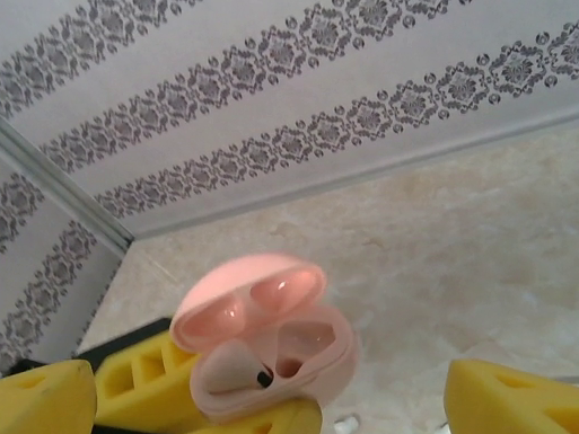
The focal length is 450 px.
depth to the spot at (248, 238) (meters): 0.681
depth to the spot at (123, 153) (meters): 0.739
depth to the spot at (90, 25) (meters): 0.566
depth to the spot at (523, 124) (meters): 0.556
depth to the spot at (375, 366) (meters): 0.440
